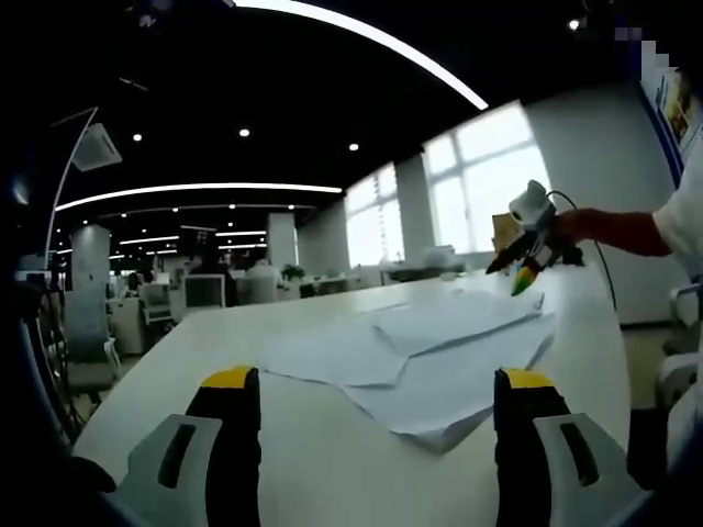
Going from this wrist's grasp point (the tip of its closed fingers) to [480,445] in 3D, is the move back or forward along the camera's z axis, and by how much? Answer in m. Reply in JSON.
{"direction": "back", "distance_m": 0.024}

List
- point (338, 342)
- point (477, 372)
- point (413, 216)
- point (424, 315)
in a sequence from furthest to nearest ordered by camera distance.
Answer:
1. point (413, 216)
2. point (424, 315)
3. point (338, 342)
4. point (477, 372)

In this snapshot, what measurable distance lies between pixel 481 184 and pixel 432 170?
2.805 feet

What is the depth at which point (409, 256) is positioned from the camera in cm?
360.5

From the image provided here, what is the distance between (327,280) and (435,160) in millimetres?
2484

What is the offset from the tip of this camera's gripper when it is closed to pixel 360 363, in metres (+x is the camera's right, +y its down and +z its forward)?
(-0.013, 0.072, 0.144)

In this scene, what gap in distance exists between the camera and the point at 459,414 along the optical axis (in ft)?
0.458

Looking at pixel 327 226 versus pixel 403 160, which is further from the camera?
pixel 327 226

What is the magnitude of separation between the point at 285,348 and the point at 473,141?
3.170 meters

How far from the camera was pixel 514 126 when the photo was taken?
2.031 meters

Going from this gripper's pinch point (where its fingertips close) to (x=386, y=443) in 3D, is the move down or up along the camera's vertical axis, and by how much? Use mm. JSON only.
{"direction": "down", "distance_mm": 69}

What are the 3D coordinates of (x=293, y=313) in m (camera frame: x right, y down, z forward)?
(-0.248, 0.152, 0.684)

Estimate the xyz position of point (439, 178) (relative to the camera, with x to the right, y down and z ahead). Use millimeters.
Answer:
(956, -1234, 3059)

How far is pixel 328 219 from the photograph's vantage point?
5712 millimetres

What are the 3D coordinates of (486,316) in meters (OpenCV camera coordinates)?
(0.214, 0.099, 0.395)

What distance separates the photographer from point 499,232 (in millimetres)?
1598

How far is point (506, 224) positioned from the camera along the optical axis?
1548mm

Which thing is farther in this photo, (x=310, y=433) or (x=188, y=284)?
(x=188, y=284)

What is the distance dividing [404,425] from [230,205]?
18.733ft

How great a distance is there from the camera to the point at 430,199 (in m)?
3.194

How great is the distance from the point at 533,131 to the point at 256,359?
3.049 metres

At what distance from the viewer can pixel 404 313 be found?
21.50 inches

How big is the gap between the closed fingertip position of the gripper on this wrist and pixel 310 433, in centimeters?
8.7

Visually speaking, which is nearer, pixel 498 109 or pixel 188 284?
pixel 188 284

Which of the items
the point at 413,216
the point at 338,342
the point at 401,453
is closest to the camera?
the point at 401,453

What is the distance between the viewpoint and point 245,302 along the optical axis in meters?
2.242

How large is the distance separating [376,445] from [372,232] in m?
4.336
